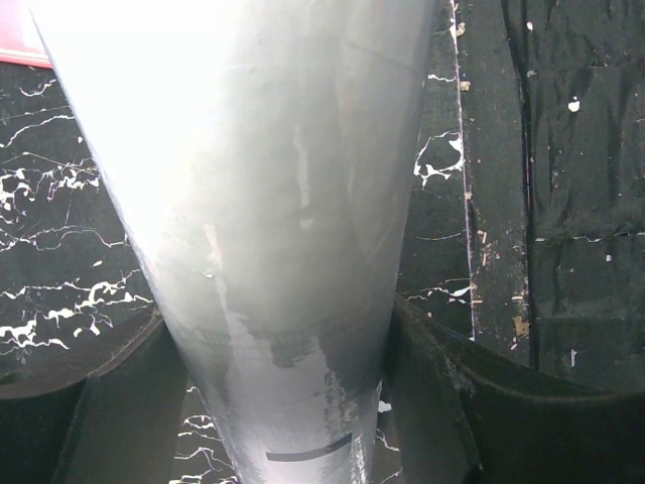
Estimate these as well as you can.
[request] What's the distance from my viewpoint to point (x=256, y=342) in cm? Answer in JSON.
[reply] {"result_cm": 8.6}
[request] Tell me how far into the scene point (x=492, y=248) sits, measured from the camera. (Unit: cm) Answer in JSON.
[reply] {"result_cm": 28.2}
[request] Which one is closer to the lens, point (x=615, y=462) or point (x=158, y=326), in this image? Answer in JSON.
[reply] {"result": "point (x=615, y=462)"}
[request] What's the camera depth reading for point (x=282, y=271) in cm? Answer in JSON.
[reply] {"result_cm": 7.4}
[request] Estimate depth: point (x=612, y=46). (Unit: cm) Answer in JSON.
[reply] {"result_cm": 25.1}
